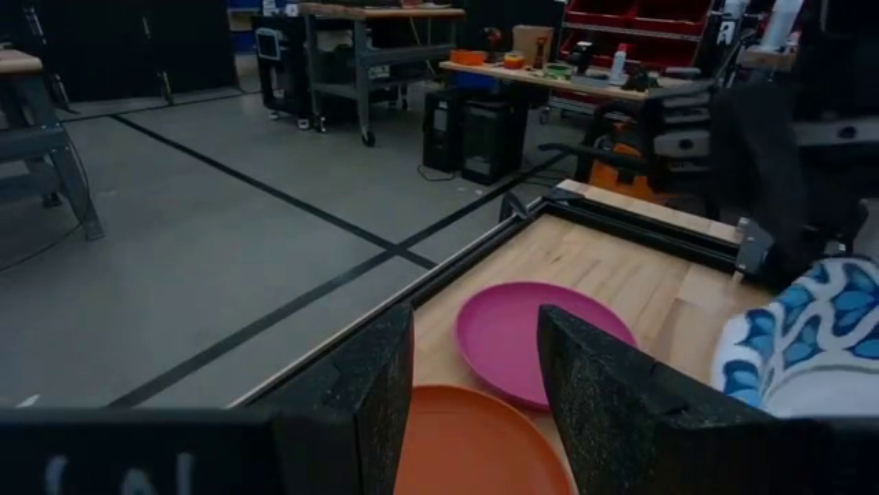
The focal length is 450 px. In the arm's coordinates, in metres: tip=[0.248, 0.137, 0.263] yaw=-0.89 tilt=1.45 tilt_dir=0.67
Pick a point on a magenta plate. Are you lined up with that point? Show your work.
Magenta plate: at (506, 330)
Spot straight below the gripper: below the image
Error right in the image: about 0.080 m
Error up in the image: about 0.335 m
Image right, in the arm's axes = (cos(yaw), sin(yaw)) = (cos(-0.89), sin(-0.89)) = (0.629, -0.777)
Image up, in the arm's axes = (-sin(yaw), cos(yaw)) = (0.777, 0.629)
Move = error right * image right + error up * image up = 0.080 * (0.629, -0.777) + 0.335 * (0.777, 0.629) = (0.311, 0.149) m
Goal = tip + move = (0.248, 0.137) + (0.311, 0.149) = (0.559, 0.286) m
Length of the move = sqrt(0.311^2 + 0.149^2) = 0.345 m
Lined up (within 0.02 m)? 0.345 >= 0.02, so no
